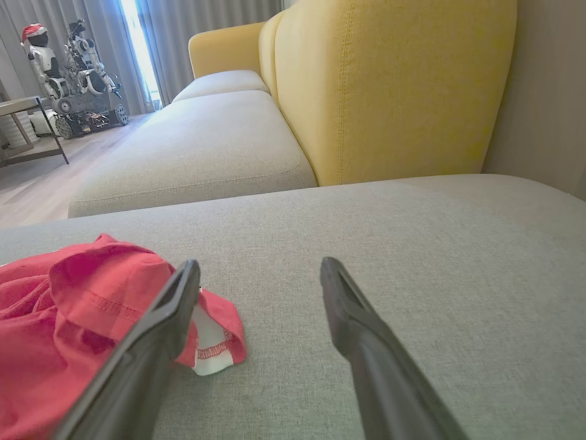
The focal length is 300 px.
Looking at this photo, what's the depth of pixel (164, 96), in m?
3.465
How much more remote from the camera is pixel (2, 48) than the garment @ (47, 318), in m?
2.600
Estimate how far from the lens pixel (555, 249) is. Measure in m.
0.299
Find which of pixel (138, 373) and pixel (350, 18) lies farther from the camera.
pixel (350, 18)
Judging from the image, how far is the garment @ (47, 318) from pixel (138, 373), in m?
0.158
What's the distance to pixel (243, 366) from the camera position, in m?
0.200
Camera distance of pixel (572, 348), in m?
0.206
